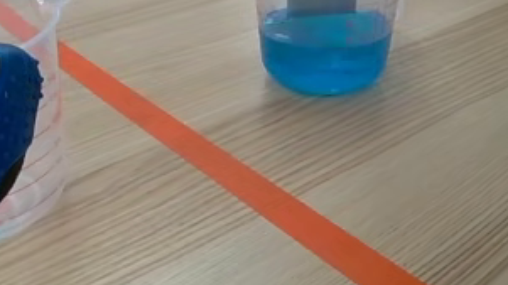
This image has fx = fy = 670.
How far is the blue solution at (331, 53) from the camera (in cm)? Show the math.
True span ≈ 7.3 cm
Opposite edges: (261, 52), (386, 54)
Span in pixels = sqrt((386 - 261)^2 + (54 - 52)^2) = 125 px
Depth = focal length * true span / span in pixels = 670 * 7.3 / 125 = 39.1 cm
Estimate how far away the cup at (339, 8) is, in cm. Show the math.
True span ≈ 7.9 cm
Opposite edges: (256, 10), (396, 7)
Span in pixels = sqrt((396 - 256)^2 + (10 - 7)^2) = 140 px
Depth = focal length * true span / span in pixels = 670 * 7.9 / 140 = 37.8 cm
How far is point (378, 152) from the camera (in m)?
0.337
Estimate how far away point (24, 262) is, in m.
0.267
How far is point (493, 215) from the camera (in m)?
0.290
